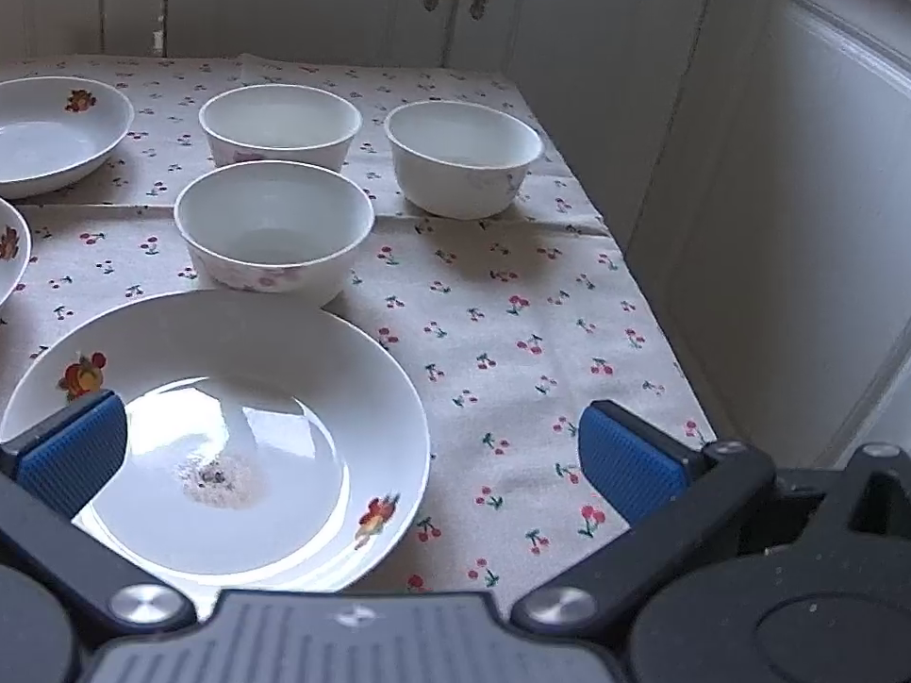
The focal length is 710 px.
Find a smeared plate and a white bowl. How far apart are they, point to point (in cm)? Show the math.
Smeared plate: at (20, 139), depth ≈ 54.1 cm
White bowl: at (272, 227), depth ≈ 43.4 cm
Offset in the image plane ≈ 24.2 cm
Depth offset = 54.1 - 43.4 = 10.7 cm
Straight-line distance = √(offset in the image plane² + depth offset²) = √(24.2² + 10.7²) = 26.5 cm
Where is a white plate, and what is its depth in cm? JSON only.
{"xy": [276, 462], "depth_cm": 30.6}
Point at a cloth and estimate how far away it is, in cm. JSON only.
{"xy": [518, 317], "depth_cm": 41.1}
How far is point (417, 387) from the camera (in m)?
0.359
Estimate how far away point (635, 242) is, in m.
1.140
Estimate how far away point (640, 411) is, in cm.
35.0
